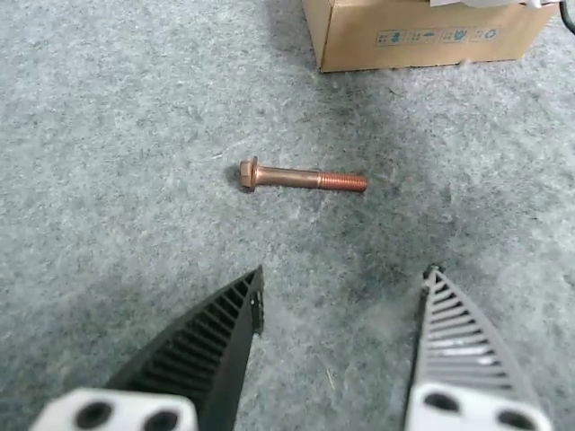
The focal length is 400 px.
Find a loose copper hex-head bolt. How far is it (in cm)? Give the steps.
Pixel: (301, 176)
Edges: (240, 173), (365, 176)
Size in the image = √((365 − 240)² + (176 − 173)²) = 125 px
Actual size ≈ 7.4 cm
Distance = focal length × actual size / size in the image = 400 × 7.4 / 125 = 23.7 cm
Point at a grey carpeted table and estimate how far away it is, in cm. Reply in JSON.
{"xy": [109, 135], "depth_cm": 25.7}
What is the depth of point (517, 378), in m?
0.081
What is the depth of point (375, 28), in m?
0.258
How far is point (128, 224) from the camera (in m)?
0.227
